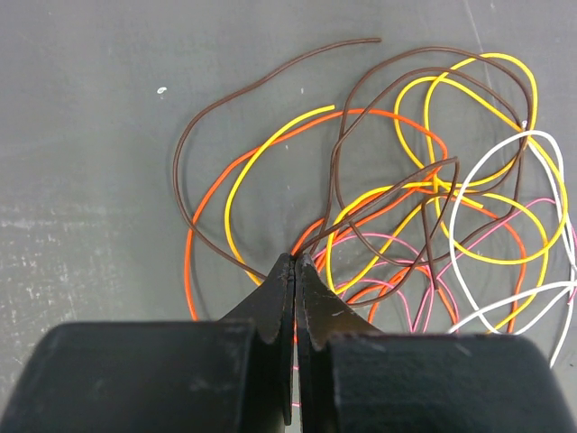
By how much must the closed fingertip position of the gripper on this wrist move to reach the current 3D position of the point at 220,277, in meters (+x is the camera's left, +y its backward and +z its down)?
(0.035, -0.015, 0.009)

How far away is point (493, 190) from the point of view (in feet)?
0.65

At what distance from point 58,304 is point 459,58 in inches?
9.01

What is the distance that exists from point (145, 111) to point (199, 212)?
0.05 meters

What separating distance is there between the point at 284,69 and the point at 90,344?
0.15m

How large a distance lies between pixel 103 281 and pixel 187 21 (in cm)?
11.9

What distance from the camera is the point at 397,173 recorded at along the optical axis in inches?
7.20

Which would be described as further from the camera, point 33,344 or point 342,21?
point 342,21

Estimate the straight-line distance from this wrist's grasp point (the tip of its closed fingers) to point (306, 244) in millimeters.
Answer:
20

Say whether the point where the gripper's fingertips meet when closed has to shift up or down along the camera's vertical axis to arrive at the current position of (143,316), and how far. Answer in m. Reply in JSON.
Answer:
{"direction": "down", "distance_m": 0.025}

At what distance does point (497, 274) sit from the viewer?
0.20 metres

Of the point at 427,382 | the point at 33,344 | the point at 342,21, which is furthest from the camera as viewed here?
the point at 342,21

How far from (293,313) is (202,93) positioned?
113 mm

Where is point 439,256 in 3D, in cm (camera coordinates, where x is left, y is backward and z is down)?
(-8.0, -19.3, 2.2)

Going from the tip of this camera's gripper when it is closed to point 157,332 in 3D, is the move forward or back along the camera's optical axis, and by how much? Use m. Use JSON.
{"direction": "back", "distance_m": 0.115}

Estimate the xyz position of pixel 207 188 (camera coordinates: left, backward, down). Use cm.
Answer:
(3.9, -16.0, -1.3)

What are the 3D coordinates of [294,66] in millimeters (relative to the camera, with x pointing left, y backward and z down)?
(-1, -166, -71)

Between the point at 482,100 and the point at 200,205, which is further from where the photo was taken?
the point at 482,100

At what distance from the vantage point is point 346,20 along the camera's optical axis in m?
0.17

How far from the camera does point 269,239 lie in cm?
16.9

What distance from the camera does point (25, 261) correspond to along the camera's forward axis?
0.14 meters

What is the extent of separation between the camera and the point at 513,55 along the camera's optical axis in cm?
19.6

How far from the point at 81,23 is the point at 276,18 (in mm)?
82

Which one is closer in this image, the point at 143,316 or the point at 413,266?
the point at 143,316

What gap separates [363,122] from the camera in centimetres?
17.6

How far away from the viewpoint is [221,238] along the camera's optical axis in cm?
16.3

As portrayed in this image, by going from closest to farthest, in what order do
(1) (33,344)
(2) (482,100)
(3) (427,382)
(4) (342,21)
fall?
(3) (427,382), (1) (33,344), (4) (342,21), (2) (482,100)
